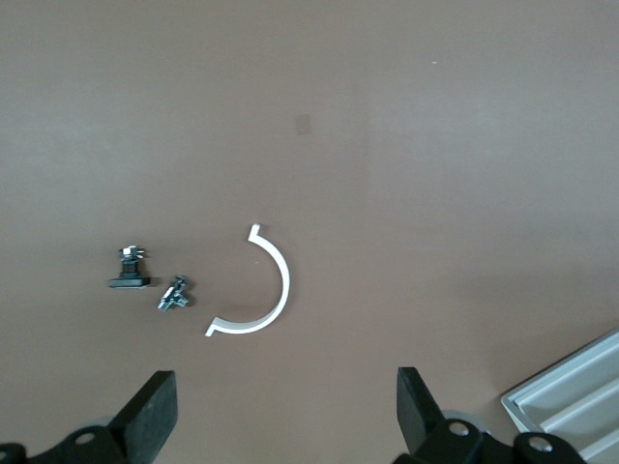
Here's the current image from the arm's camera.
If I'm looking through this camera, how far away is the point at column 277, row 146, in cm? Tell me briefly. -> The distance from the camera to the point at column 277, row 146 is 56.2 centimeters.
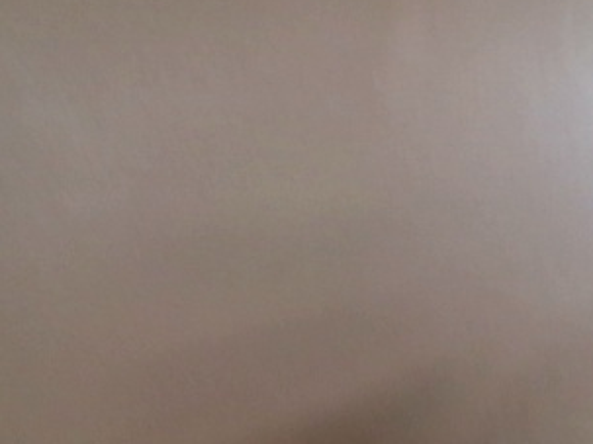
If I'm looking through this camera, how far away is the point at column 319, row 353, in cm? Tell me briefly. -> The distance from the camera to the point at column 319, row 353 is 49.8 centimeters.
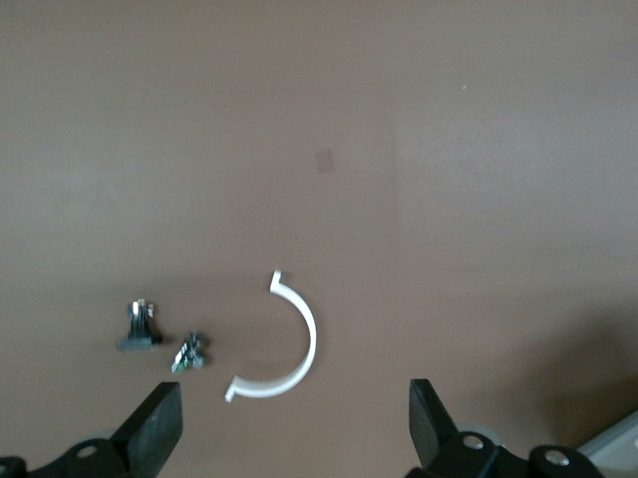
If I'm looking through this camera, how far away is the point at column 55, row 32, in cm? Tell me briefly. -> The distance from the camera to the point at column 55, row 32 is 50.6 centimeters.
